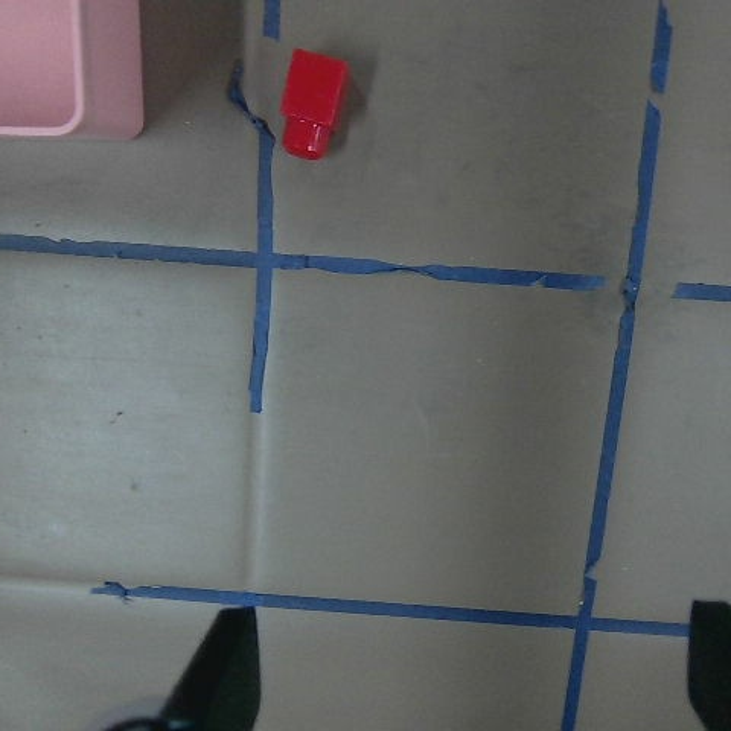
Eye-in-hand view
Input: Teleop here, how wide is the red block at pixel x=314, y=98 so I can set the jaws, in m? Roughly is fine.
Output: 0.03 m.
